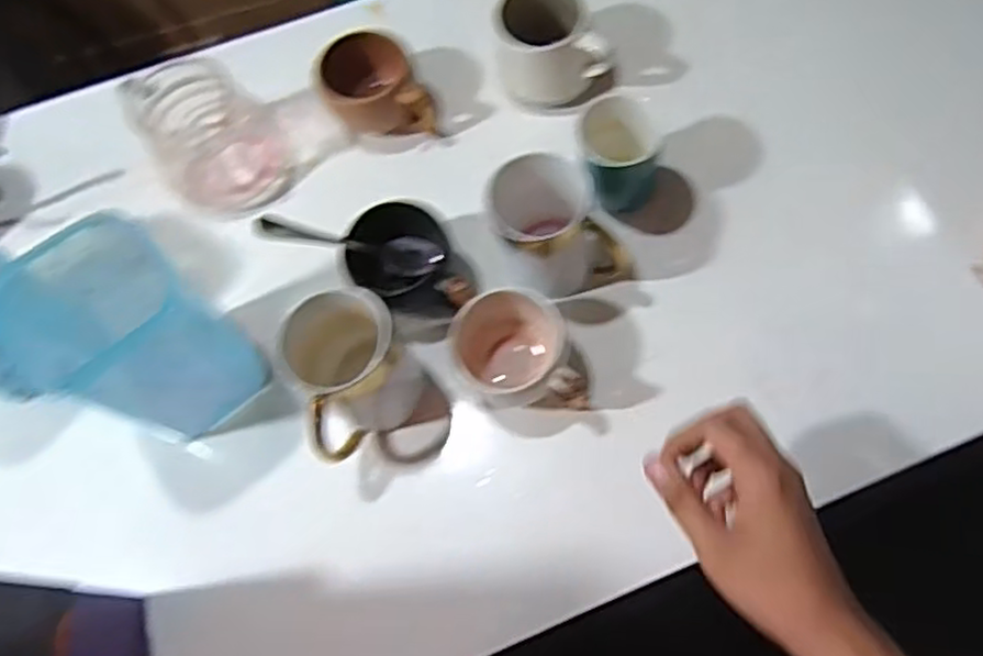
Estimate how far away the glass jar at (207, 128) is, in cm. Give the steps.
Edge pixels: (169, 64), (256, 212)
Physical size ~ 14.2 cm
Apparent size = sqrt((256 - 169)**2 + (212 - 64)**2) = 172 px
Focal length ~ 760 px
Depth = focal length * physical size / apparent size = 760 * 14.2 / 172 = 62.7 cm
